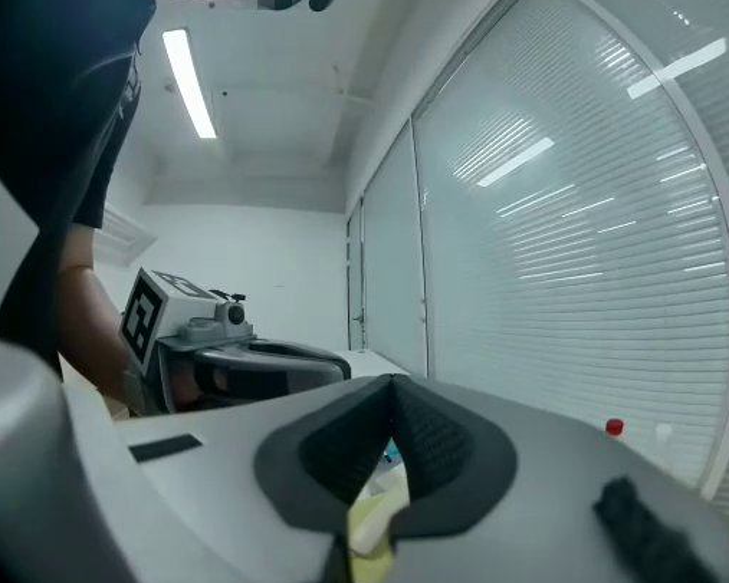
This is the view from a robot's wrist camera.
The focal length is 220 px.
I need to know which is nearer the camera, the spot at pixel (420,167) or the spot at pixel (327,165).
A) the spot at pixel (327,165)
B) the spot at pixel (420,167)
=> B
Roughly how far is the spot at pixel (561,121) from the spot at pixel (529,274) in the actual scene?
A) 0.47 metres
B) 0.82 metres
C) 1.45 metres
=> A
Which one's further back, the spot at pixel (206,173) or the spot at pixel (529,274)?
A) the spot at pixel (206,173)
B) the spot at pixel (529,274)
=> A
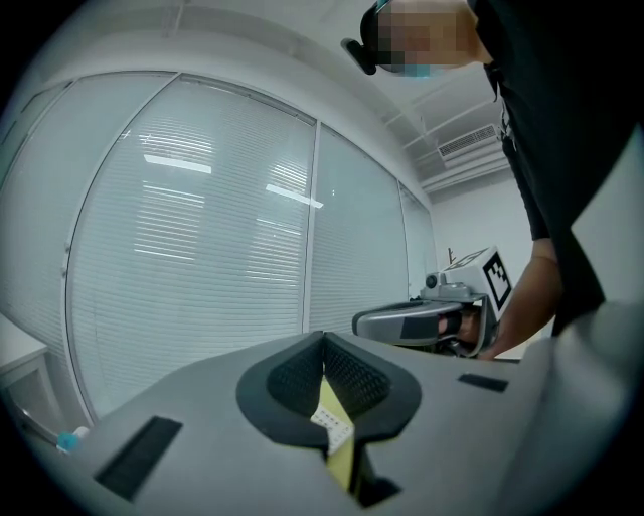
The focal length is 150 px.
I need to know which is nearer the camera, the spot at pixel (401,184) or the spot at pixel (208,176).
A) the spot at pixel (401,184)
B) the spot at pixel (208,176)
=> B
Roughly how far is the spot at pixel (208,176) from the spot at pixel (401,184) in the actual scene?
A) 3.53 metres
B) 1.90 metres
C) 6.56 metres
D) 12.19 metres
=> B
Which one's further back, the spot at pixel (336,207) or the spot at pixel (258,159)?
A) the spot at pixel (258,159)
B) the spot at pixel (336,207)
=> B
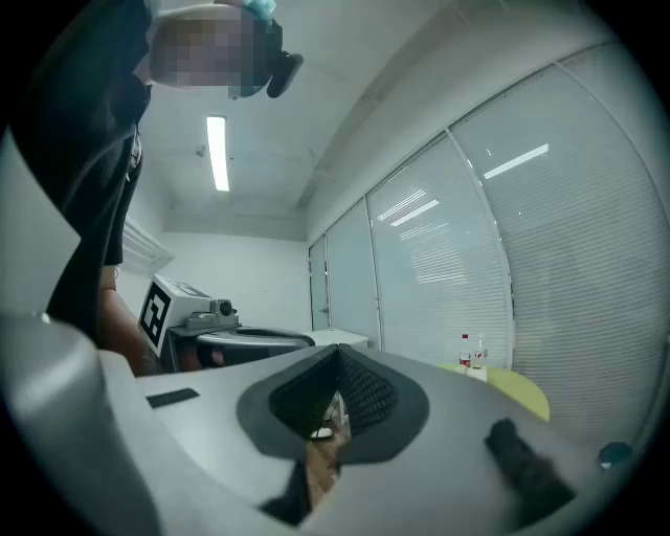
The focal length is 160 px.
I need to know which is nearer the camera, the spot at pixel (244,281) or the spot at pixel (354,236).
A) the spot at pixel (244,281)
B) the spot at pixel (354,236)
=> B
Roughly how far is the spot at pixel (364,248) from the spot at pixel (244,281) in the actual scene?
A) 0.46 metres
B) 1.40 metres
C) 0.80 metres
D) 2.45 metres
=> D
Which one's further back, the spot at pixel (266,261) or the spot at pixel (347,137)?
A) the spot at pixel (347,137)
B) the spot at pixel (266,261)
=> B
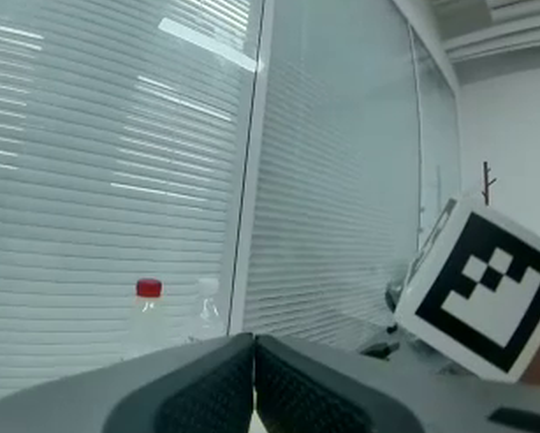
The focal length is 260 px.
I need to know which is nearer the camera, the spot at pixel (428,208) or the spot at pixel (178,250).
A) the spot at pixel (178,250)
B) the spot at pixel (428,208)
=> A
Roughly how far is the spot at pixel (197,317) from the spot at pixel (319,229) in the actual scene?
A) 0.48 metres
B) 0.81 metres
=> A
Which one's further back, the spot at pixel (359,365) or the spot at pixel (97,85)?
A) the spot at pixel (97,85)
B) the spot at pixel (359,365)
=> A
